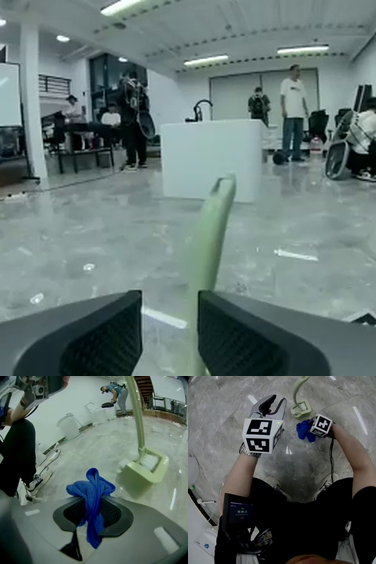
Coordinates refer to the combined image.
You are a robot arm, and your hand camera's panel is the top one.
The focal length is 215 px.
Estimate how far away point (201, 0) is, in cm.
279.6
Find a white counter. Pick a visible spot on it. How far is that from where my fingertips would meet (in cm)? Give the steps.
Where the fingertips would meet: at (184, 287), depth ≈ 11.0 cm
White counter: at (210, 156), depth ≈ 144.7 cm
Forward = object depth - fingertip depth = 144.7 - 11.0 = 133.7 cm
Right of the fingertips ≈ 27.0 cm
Down from the fingertips ≈ -26.6 cm
Distance = √(forward² + right² + down²) = √(133.7² + 27.0² + (-26.6)²) = 139.0 cm
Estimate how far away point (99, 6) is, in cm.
290.8
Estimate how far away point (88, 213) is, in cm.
136.3
